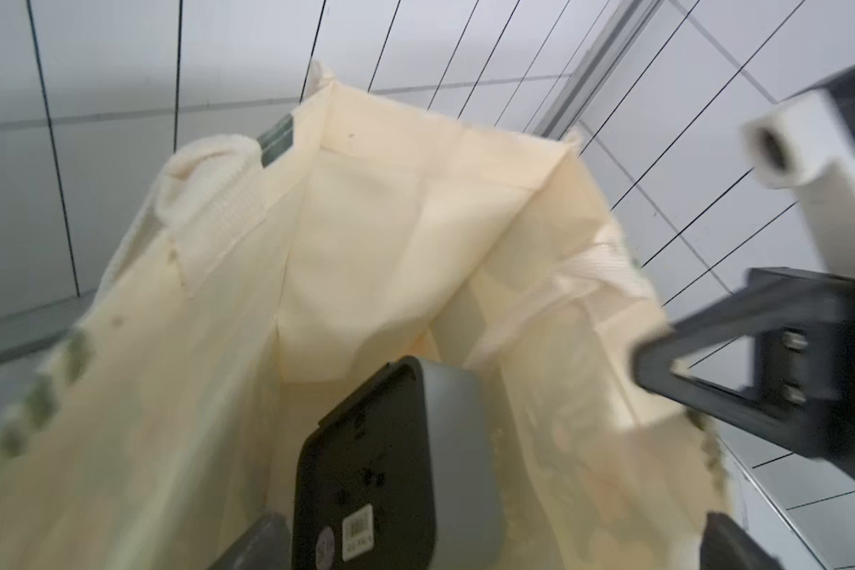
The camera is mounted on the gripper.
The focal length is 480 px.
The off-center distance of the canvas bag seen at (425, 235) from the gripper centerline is 3.0cm to the left.
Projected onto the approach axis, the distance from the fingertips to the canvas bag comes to 16.6cm.
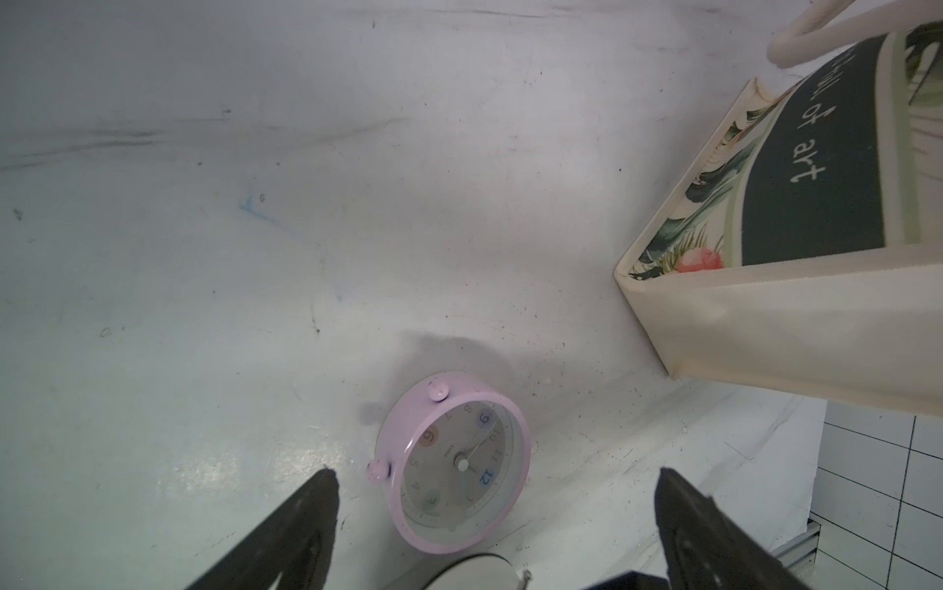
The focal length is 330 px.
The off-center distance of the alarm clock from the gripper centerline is 2.1cm to the left.
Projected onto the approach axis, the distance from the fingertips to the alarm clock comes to 6.4cm.
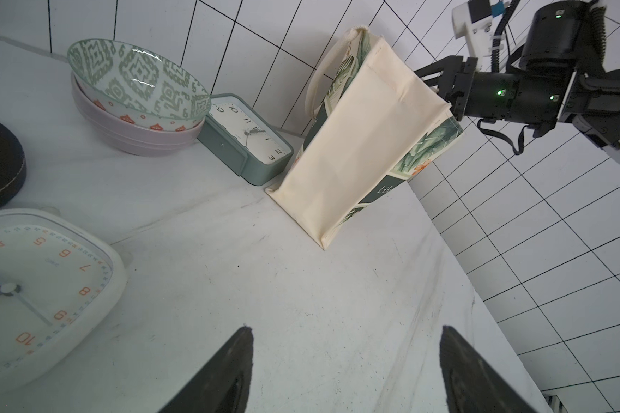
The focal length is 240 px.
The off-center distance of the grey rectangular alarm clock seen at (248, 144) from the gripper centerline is 13.9cm to the left.
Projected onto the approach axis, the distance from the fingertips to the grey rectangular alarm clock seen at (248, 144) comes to 29.4cm.
